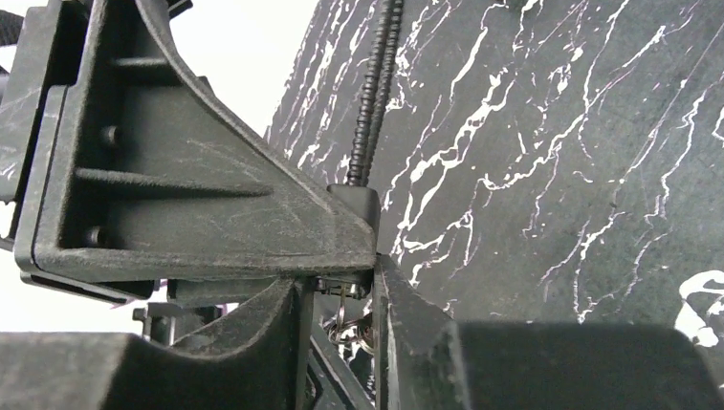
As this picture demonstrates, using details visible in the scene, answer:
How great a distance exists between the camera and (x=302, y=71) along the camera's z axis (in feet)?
1.956

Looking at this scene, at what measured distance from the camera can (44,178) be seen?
10.2cm

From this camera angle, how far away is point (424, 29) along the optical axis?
0.405 metres

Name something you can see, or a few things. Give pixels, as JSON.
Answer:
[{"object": "small metal key", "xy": [341, 310]}]

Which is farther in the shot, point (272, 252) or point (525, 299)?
point (525, 299)

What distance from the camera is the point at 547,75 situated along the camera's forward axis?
0.288 meters

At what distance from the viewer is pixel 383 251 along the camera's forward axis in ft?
1.226

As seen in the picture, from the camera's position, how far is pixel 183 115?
0.414ft

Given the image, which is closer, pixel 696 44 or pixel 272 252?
pixel 272 252

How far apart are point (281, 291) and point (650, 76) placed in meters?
0.247

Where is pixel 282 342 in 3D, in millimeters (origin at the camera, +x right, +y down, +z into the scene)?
(-17, 29, 86)

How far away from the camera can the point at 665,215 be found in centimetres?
21.4

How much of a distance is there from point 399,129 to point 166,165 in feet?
0.981

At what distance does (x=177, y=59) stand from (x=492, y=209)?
0.763 ft

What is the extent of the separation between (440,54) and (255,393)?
0.365m

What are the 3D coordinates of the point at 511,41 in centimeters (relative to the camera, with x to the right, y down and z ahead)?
(11.5, -12.6, 32.0)

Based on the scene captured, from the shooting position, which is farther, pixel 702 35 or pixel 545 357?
pixel 702 35

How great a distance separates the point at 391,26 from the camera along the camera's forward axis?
0.149 meters
